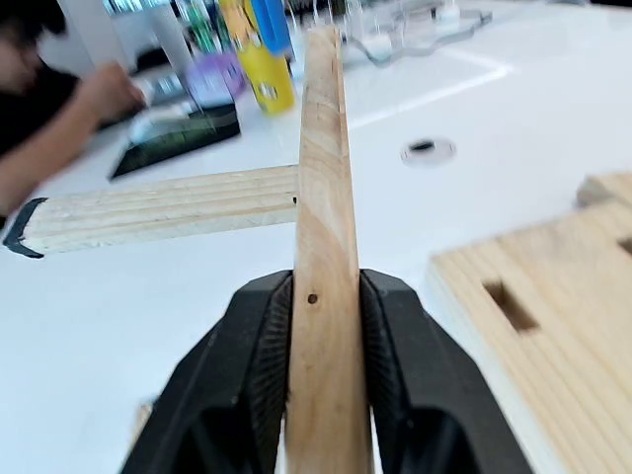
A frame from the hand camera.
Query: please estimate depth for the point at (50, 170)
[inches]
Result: About 23.2in.
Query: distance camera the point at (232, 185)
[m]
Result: About 0.135m.
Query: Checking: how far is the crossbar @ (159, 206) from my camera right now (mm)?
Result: 132mm from the camera.
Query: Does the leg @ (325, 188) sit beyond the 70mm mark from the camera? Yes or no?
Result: yes
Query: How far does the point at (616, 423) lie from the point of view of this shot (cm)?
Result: Depth: 11.6cm.
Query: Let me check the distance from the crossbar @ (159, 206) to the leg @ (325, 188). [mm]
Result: 76mm
